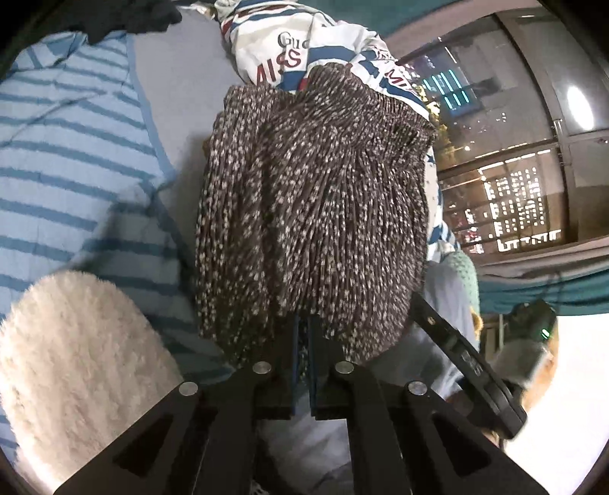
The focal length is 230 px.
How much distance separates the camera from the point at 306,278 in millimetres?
130

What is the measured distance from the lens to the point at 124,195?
0.237 meters

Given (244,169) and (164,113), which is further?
(164,113)

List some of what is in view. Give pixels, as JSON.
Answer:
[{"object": "window", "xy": [525, 160]}]

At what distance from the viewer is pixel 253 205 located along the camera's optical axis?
12.1 centimetres

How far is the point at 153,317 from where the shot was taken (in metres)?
0.254

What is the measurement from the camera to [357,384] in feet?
0.208

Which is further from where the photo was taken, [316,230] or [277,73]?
[277,73]

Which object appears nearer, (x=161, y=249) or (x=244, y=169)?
(x=244, y=169)

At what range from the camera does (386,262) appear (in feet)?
0.491

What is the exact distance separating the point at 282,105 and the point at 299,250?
100mm

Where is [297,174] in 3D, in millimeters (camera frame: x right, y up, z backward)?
(-2, 46, -123)

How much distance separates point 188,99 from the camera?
1.024 feet

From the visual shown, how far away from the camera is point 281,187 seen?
0.120 metres

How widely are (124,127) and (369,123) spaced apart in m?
0.335

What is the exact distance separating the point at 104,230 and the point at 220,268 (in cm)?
22.9

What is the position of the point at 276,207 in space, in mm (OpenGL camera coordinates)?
(-13, 26, -120)
